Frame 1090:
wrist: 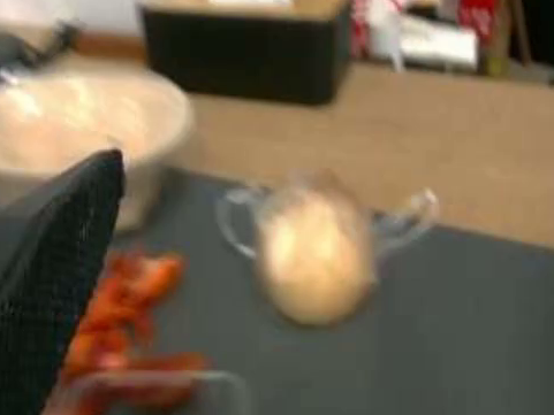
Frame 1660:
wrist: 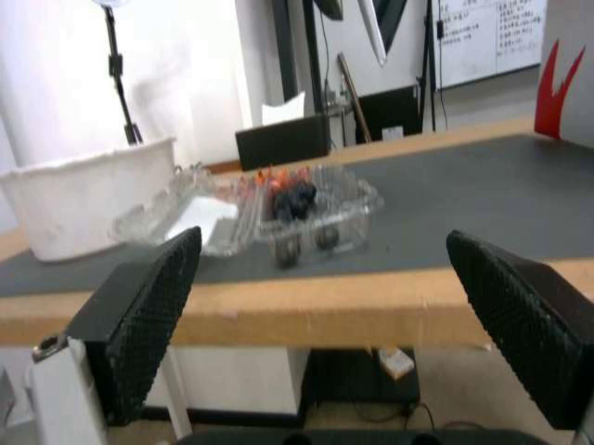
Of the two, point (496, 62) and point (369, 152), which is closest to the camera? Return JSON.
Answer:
{"result": "point (369, 152)"}
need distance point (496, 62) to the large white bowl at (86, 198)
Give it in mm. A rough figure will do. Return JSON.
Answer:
{"result_mm": 2634}
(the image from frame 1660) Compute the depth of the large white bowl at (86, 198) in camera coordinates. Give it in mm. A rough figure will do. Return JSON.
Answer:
{"result_mm": 359}
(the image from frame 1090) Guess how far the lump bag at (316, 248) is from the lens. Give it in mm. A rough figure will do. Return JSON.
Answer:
{"result_mm": 363}
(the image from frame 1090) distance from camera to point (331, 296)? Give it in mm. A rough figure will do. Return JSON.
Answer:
{"result_mm": 365}
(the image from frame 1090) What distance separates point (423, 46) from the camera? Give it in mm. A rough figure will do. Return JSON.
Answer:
{"result_mm": 1043}
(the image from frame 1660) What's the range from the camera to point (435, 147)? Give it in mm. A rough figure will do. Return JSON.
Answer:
{"result_mm": 529}
